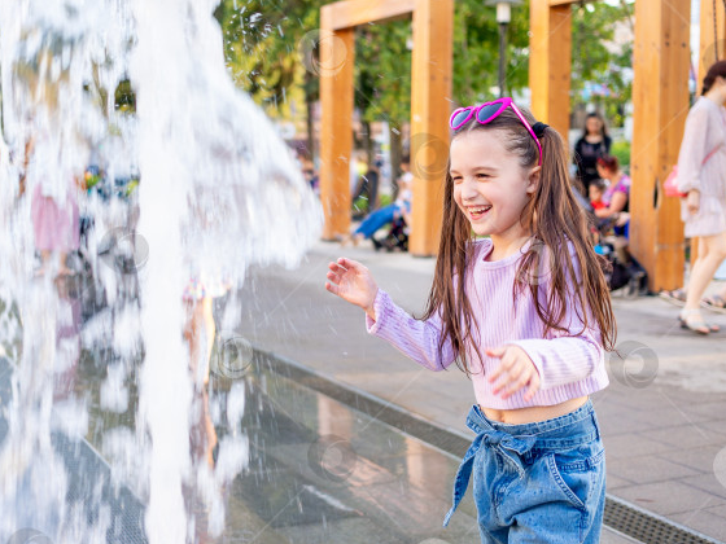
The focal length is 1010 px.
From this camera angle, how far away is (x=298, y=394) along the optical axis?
622cm

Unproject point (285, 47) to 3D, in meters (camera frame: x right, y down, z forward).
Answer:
(-1.89, -5.50, 24.70)

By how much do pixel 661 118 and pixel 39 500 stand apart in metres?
7.74

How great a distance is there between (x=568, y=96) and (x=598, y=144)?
2.35ft

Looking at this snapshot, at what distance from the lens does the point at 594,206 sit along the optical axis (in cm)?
1143

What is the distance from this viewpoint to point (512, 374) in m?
1.94

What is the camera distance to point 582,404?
2.29m

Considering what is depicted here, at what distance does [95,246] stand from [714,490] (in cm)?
711

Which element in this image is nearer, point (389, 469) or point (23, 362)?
point (389, 469)

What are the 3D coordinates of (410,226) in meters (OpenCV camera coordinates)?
(0.70, -0.68, 15.06)

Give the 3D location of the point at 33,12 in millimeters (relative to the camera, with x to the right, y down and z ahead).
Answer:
(-2190, -1728, 6615)

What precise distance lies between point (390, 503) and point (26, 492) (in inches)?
60.9

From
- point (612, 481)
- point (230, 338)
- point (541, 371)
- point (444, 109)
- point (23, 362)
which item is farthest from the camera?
point (444, 109)

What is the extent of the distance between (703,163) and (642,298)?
2.27m

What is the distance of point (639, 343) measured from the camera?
300 inches

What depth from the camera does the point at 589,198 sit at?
39.2ft

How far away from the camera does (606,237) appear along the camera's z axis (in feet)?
34.5

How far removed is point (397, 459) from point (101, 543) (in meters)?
1.65

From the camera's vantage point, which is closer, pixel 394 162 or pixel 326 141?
pixel 326 141

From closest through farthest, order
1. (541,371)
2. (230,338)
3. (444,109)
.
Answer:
(541,371), (230,338), (444,109)

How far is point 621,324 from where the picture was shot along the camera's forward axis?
28.3ft

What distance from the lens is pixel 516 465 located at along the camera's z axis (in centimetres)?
222

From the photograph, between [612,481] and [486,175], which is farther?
[612,481]
